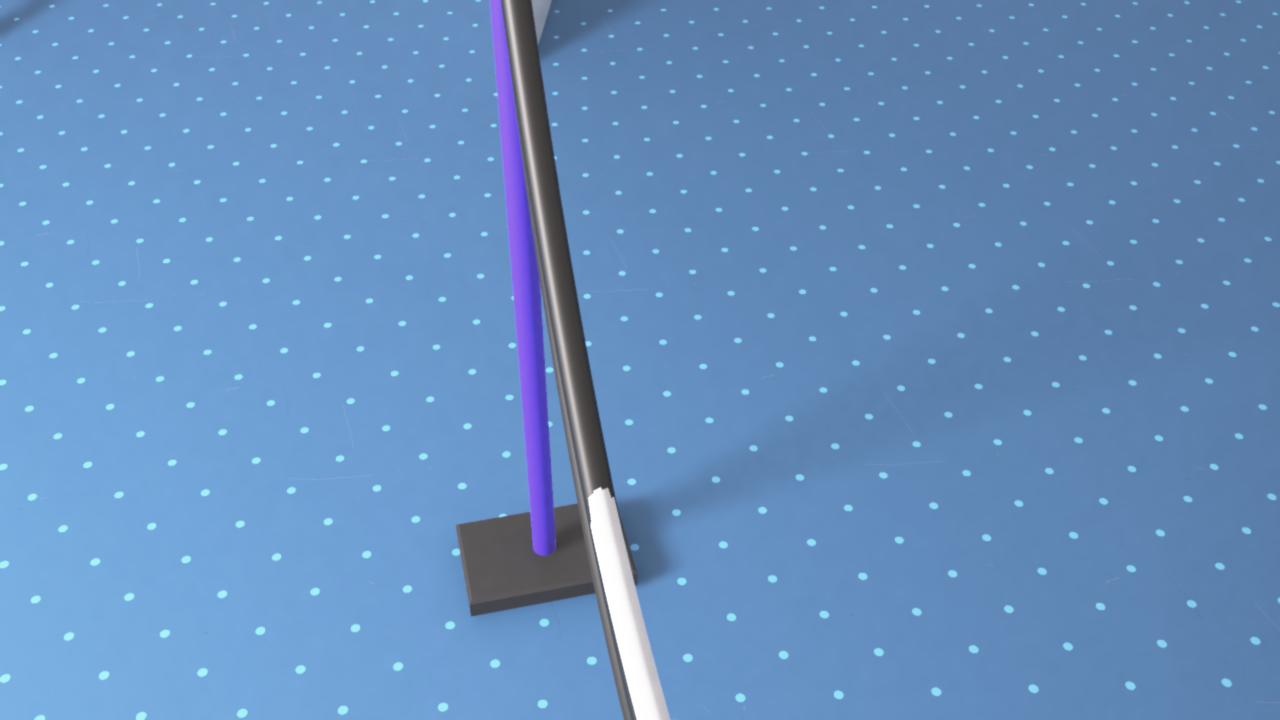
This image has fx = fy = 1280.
[INFO] pixel (534, 420) distance from lens (centimeters): 69
[INFO] pixel (754, 545)-pixel (1255, 257) closer to camera: pixel (754, 545)
[INFO] true distance pixel (1255, 257) to pixel (533, 484) (centimeters): 63
[INFO] sensor-to-pixel (516, 534) distance (centimeters): 77
